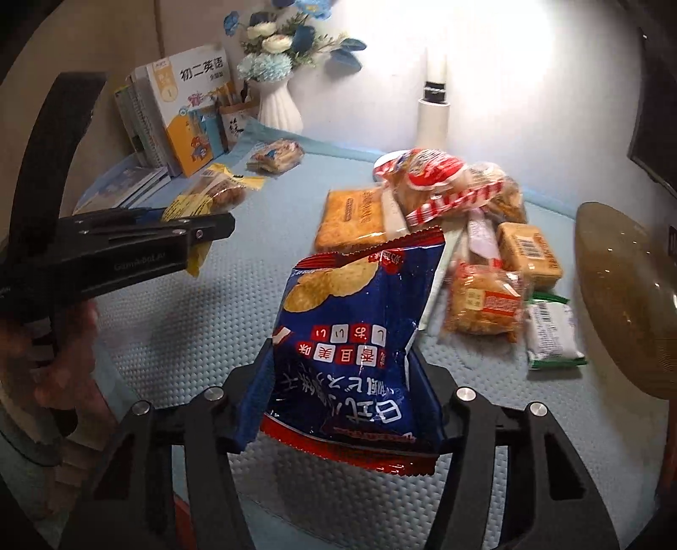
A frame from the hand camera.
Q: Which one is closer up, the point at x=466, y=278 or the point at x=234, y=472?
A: point at x=234, y=472
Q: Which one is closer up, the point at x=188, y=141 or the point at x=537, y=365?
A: point at x=537, y=365
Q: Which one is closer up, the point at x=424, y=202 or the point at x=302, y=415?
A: point at x=302, y=415
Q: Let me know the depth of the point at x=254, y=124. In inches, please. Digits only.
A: 16.7
